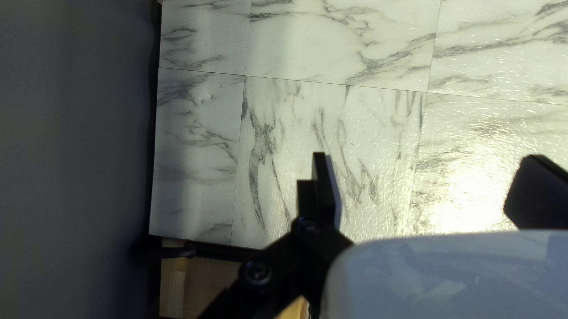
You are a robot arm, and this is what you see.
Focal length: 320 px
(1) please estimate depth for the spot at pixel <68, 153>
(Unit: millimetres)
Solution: About 419mm
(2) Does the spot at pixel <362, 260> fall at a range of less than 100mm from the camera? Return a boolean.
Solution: True
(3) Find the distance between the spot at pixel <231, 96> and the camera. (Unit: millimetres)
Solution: About 562mm
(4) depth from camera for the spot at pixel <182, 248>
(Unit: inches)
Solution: About 22.8in
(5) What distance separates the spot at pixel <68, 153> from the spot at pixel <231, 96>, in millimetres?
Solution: About 260mm
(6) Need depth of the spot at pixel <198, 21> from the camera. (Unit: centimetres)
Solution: About 55.2cm
